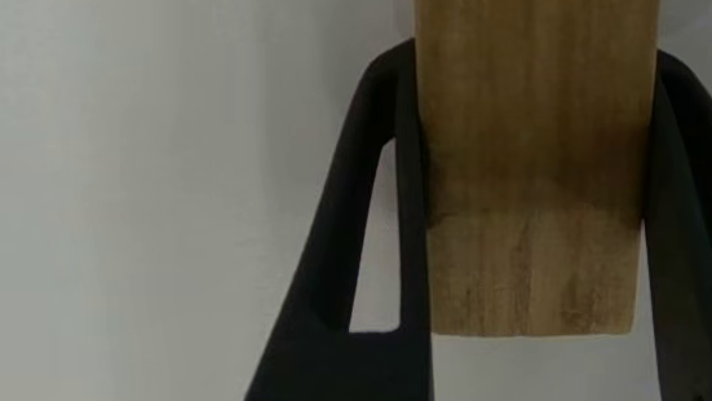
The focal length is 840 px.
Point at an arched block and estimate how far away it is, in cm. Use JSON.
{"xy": [535, 96], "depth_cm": 9.7}
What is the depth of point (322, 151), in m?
0.130
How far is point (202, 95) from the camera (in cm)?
12.6
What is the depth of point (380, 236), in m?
0.136
